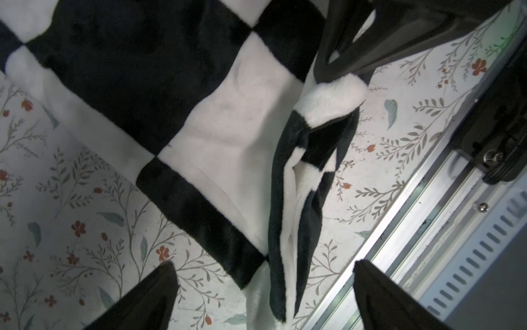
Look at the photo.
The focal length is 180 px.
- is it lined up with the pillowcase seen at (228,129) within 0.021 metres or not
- no
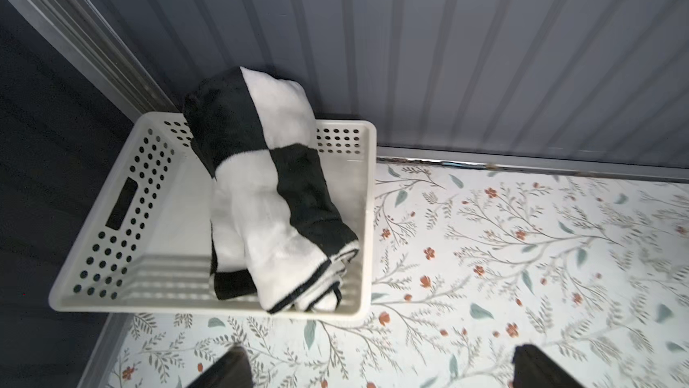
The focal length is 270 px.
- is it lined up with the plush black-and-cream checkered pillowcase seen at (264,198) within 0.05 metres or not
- no
